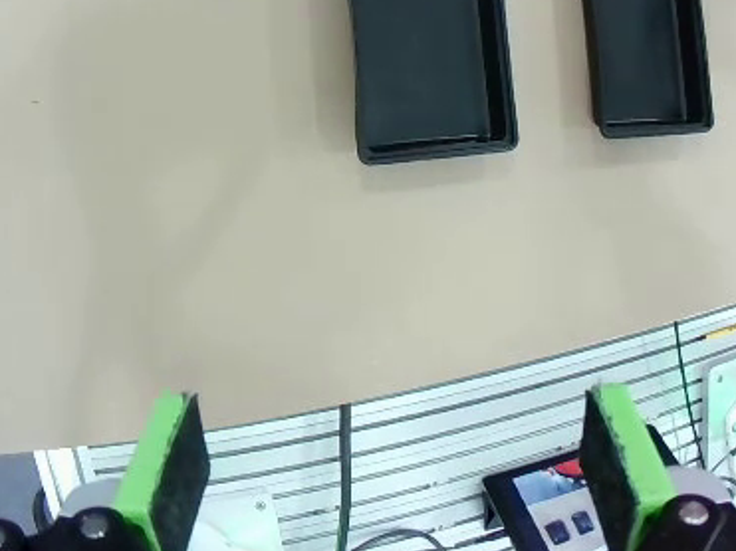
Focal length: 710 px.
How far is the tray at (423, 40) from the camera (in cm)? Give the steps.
Physical size ≈ 12.7 cm
Opposite edges: (354, 46), (505, 34)
Size in pixels = √((505 − 354)² + (46 − 34)²) = 151 px
Depth = focal length × physical size ÷ size in pixels = 710 × 12.7 ÷ 151 = 59.7 cm
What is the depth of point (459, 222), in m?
0.609
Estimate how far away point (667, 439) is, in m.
0.863
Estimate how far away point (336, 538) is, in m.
0.725
